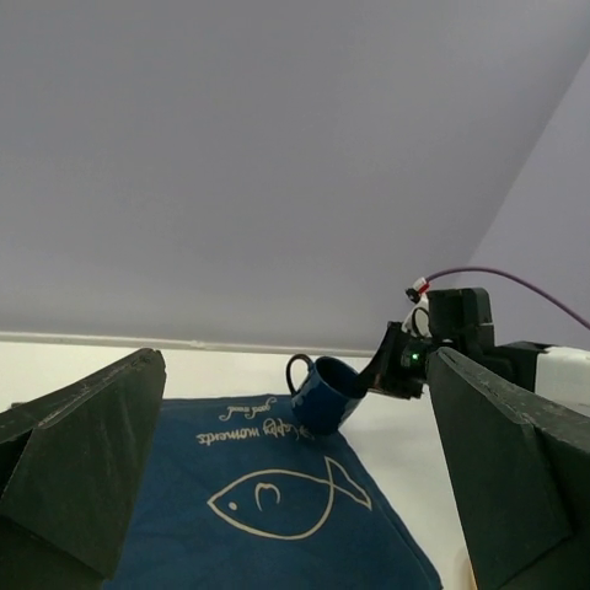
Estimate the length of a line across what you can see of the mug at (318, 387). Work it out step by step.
Actual size ≈ 10.5 cm
Endpoints: (295, 415), (341, 361)
Apparent size = √((341 − 295)² + (415 − 361)²) = 71 px
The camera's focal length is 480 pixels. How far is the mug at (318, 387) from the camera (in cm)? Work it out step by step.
Distance = focal length × actual size / apparent size = 480 × 10.5 / 71 = 71.0 cm
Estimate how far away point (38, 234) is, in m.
0.645
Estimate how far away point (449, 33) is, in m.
0.732
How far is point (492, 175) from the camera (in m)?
0.943
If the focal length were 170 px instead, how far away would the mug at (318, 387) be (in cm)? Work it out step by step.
Distance = focal length × actual size / apparent size = 170 × 10.5 / 71 = 25.1 cm
